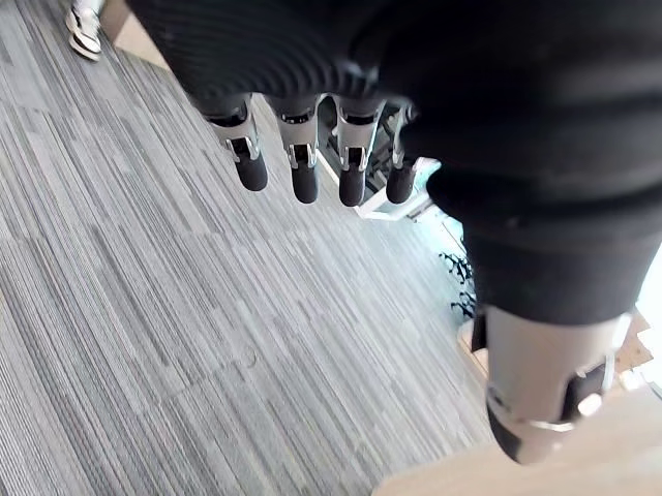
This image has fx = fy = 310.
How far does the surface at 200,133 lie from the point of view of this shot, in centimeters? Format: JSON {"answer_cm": 141.2}
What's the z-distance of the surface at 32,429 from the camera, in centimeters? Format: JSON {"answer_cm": 51.1}
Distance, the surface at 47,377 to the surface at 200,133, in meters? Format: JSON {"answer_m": 1.147}
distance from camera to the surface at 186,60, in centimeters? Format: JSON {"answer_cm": 7.2}
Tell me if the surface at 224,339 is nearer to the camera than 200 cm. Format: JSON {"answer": true}
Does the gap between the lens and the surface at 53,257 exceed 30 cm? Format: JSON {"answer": true}
